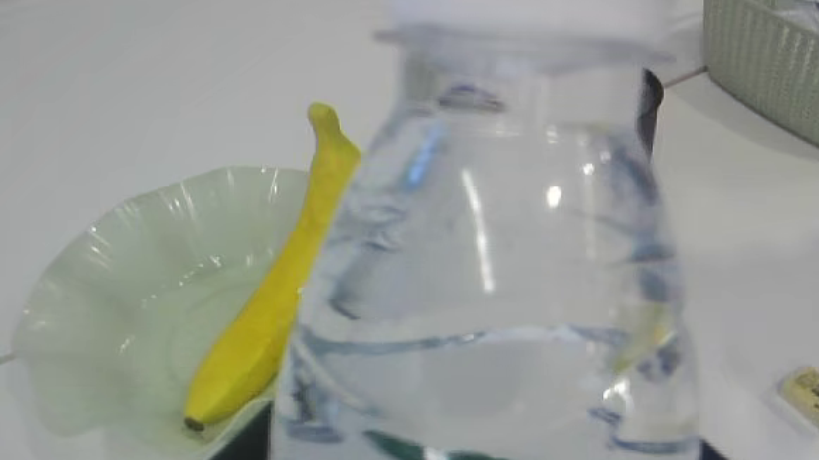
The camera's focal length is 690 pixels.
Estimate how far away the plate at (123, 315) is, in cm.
45.1
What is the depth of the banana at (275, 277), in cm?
39.0
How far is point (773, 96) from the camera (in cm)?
54.2
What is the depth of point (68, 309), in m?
0.423
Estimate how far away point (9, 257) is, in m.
0.522
